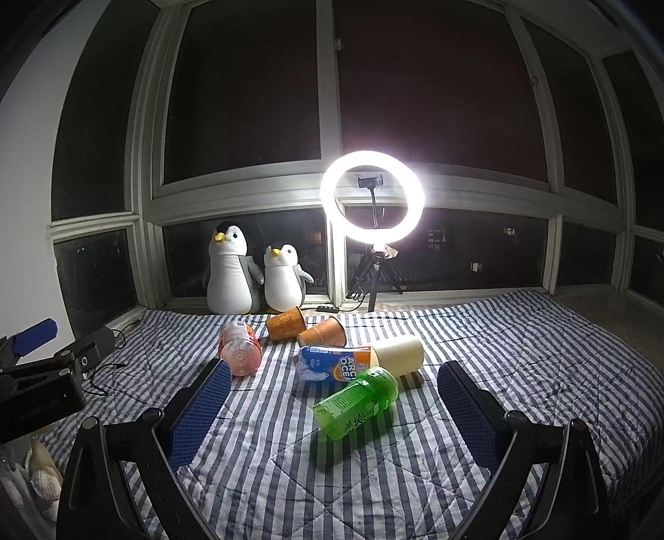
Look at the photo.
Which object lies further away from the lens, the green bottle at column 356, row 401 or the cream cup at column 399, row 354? Comparing the cream cup at column 399, row 354 and the green bottle at column 356, row 401, the more distant object is the cream cup.
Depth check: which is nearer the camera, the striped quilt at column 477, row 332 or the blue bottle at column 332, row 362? In this photo, of the striped quilt at column 477, row 332 and the blue bottle at column 332, row 362, the one closer to the camera is the blue bottle.
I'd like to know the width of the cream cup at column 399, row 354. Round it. The breadth of the cream cup at column 399, row 354 is about 7 cm.
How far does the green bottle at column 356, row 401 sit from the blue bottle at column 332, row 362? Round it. The green bottle at column 356, row 401 lies at a distance from the blue bottle at column 332, row 362 of about 11 cm.
